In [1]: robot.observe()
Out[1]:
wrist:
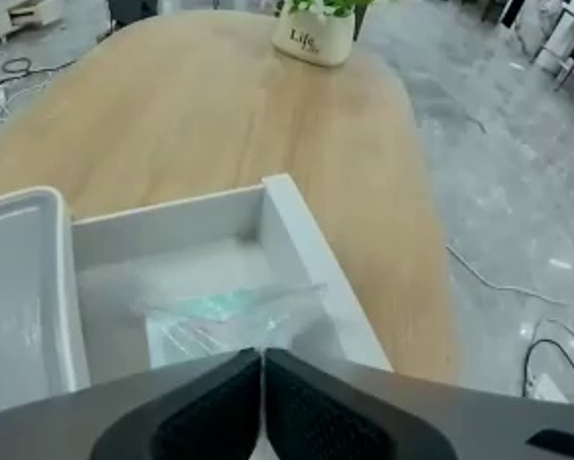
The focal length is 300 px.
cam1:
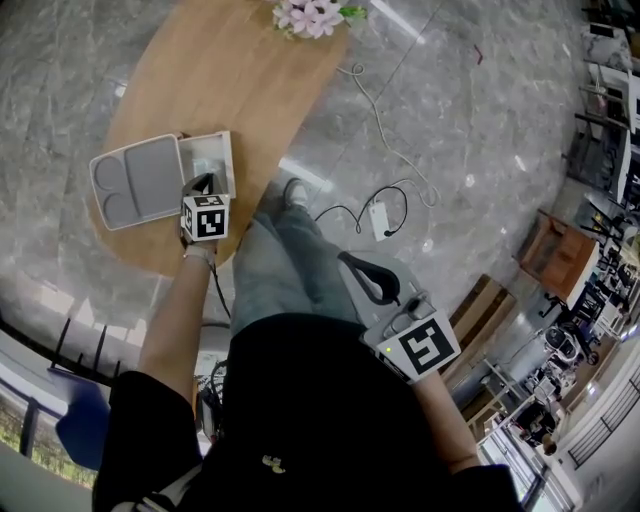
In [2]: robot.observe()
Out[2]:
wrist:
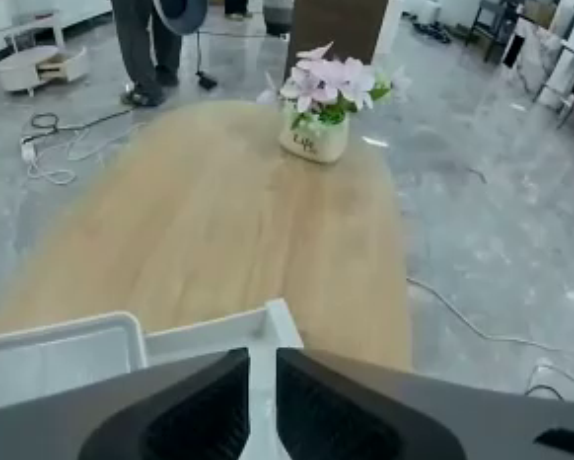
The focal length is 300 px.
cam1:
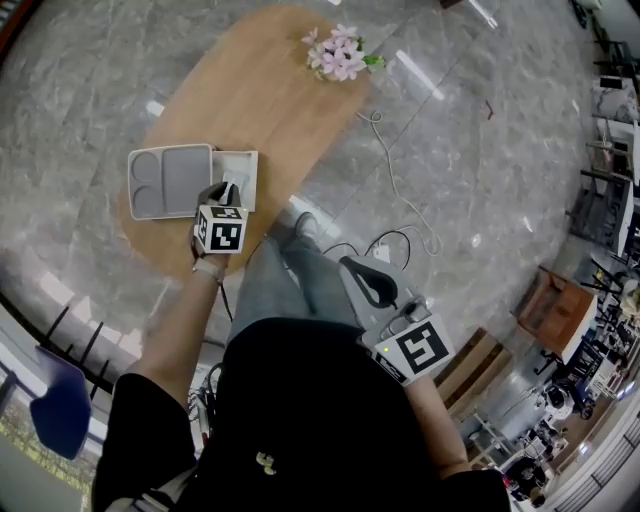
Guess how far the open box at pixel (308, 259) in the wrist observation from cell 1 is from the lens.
163 mm
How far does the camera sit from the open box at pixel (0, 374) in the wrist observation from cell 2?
175 mm
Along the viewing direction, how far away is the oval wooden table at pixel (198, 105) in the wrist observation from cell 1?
331 mm
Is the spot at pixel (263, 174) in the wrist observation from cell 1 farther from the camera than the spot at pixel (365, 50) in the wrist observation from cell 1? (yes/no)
No
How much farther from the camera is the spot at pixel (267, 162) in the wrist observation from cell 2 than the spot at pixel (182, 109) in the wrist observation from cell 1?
219 mm
